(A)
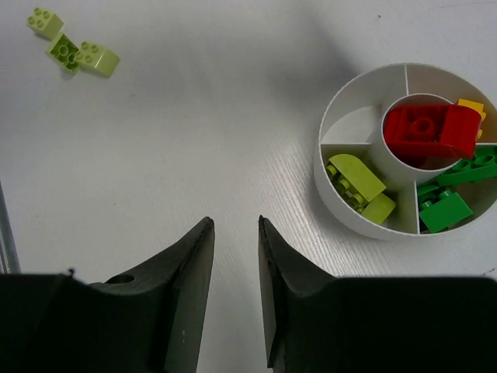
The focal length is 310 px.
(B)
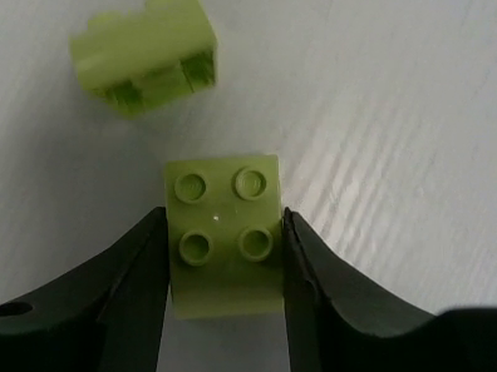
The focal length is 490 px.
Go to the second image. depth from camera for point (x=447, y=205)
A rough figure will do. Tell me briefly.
Roughly 16 cm from the viewpoint.
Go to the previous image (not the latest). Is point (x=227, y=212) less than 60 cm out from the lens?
Yes.
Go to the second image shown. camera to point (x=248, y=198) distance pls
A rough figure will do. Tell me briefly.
Maybe 13 cm.
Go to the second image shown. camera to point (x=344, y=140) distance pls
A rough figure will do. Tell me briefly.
Maybe 16 cm.
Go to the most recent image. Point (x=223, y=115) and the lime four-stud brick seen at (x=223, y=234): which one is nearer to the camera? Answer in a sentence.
The lime four-stud brick seen at (x=223, y=234) is nearer the lens.
